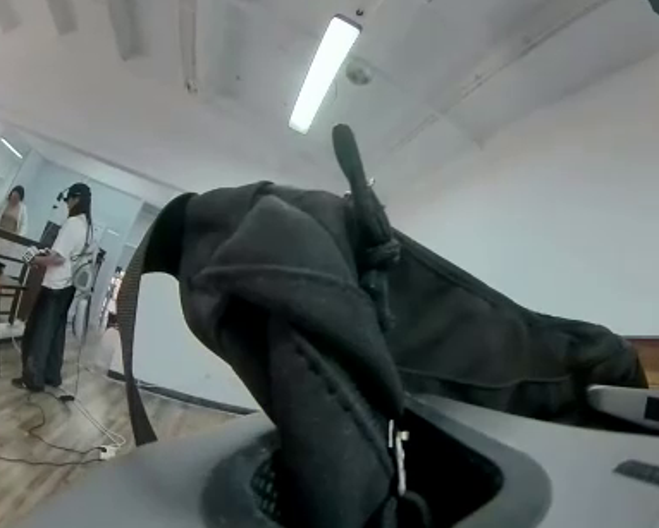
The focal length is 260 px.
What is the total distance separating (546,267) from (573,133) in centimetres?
89.7

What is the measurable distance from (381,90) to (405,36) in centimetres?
48.2

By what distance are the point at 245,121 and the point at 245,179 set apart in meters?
0.755

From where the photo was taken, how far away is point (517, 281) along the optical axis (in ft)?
4.101

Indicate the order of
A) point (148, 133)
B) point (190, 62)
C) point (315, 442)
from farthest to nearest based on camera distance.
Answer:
point (148, 133) → point (190, 62) → point (315, 442)

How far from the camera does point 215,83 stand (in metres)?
2.507

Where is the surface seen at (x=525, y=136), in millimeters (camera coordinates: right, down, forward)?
(1377, -937, 1440)

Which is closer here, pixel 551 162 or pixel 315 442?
pixel 315 442

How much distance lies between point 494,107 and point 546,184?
0.804m

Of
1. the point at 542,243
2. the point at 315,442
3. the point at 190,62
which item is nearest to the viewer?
the point at 315,442

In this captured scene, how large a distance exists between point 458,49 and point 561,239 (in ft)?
4.960

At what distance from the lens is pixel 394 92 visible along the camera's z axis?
6.166ft

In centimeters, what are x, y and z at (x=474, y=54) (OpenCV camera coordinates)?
(98.3, -152.9, 138.5)

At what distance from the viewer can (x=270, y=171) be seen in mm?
2934

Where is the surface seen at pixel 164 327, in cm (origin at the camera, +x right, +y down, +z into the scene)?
(-176.0, 65.9, 252.6)

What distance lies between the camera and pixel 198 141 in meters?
2.660

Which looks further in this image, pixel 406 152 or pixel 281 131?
pixel 281 131

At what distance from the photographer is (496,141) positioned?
171.5 cm

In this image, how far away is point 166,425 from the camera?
6.068 ft

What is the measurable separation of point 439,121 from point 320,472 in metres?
2.443

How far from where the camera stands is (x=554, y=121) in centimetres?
122.0

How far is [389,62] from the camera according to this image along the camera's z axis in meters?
1.741

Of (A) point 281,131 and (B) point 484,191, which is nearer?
(B) point 484,191
